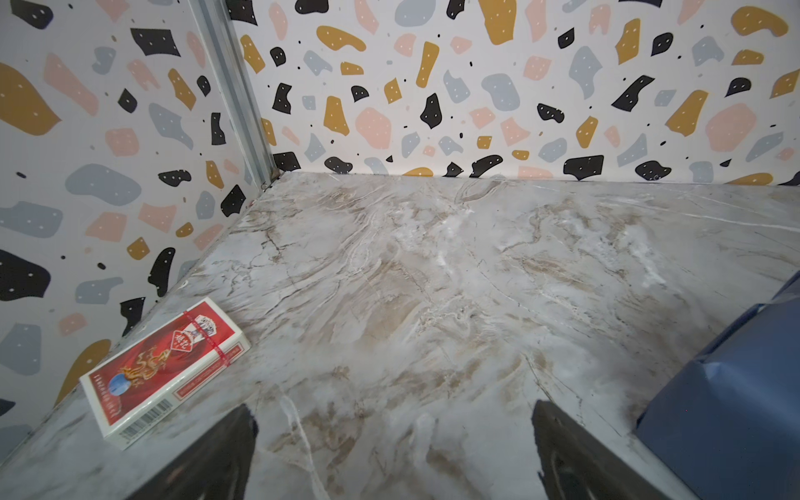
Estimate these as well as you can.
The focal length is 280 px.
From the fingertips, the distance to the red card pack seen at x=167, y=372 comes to 18.4 centimeters.
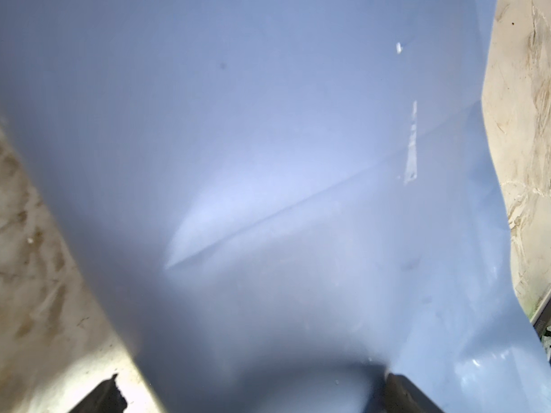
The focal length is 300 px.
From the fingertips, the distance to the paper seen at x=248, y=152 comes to 7.3 centimeters.
